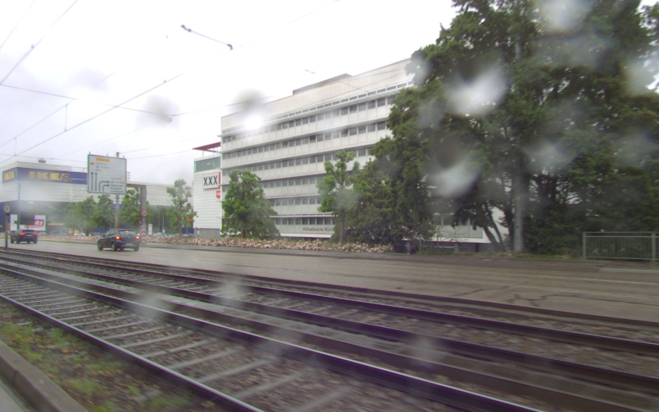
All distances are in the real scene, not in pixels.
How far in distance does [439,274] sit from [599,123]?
38.6 feet

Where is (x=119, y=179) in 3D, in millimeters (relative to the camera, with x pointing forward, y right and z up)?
(41000, -20298, 2480)

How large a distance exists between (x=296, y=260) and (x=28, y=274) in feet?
34.9

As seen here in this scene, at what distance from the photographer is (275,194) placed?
7837 centimetres

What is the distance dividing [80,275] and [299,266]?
7738mm

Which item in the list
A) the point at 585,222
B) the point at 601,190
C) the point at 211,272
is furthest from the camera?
the point at 601,190

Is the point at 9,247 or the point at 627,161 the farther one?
the point at 9,247

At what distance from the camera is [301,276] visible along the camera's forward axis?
13.2 metres

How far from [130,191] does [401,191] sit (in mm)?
38878

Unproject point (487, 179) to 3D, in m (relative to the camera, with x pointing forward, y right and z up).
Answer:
(20.97, 7.84, 1.28)

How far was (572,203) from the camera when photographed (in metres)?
19.9

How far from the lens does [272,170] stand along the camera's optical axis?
260 ft

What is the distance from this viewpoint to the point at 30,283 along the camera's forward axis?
12578 mm

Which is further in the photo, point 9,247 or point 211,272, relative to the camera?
point 9,247

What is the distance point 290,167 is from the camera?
75.7 m

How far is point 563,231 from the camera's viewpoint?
1944 cm

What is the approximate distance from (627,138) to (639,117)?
87cm

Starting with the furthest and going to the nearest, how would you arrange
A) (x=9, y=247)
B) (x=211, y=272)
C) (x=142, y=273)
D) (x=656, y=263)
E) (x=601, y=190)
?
(x=9, y=247) → (x=601, y=190) → (x=656, y=263) → (x=142, y=273) → (x=211, y=272)

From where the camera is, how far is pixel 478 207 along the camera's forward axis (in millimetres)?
22227

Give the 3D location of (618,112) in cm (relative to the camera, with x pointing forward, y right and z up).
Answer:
(1892, 1291, 404)

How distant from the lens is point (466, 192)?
72.3 feet

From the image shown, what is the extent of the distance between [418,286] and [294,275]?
4177 millimetres

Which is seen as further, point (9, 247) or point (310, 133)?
point (310, 133)
